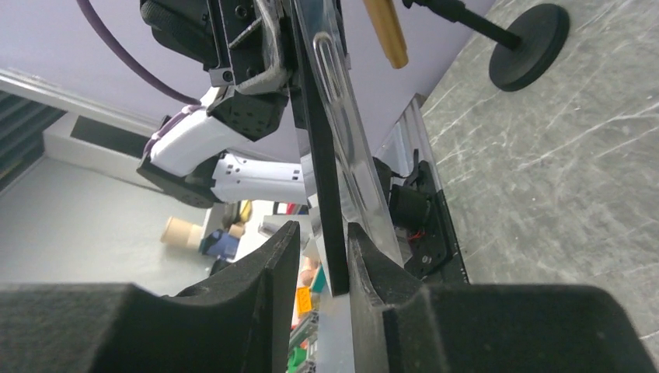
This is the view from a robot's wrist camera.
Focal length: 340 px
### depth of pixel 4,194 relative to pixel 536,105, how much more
around 2.35 m

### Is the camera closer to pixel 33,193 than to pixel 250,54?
no

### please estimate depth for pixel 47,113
around 2.94 m

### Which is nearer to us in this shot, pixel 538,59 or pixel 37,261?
pixel 538,59

